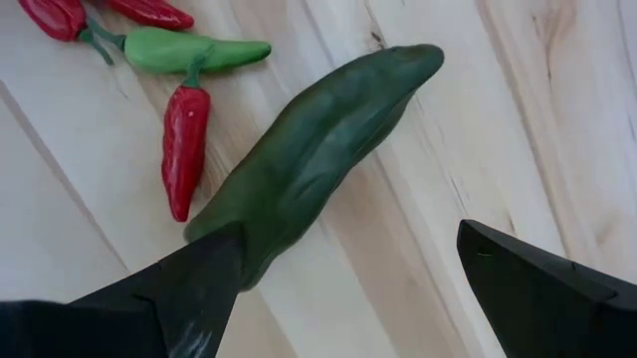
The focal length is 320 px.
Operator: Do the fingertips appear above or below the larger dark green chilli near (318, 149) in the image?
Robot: Below
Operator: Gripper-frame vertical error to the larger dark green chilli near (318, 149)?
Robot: 24 mm up
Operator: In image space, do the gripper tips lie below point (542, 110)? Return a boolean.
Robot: True
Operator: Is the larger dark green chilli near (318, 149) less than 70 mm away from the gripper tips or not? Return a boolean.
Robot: True
